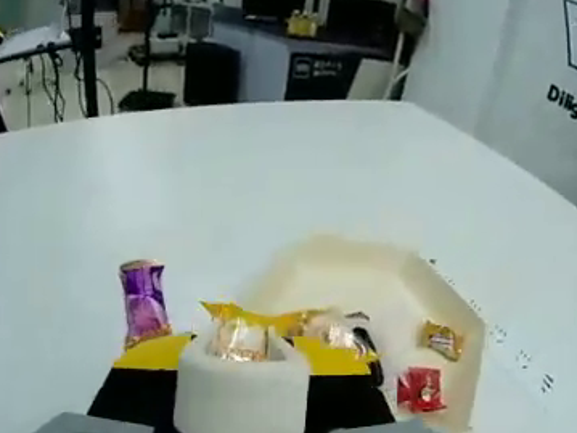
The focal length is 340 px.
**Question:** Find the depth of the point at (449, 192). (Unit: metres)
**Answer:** 0.528

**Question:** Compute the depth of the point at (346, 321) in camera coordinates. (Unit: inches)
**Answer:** 9.5

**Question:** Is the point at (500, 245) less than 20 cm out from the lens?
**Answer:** no

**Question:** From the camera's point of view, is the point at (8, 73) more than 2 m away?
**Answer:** yes

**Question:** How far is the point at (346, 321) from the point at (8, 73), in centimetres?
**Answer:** 471.2

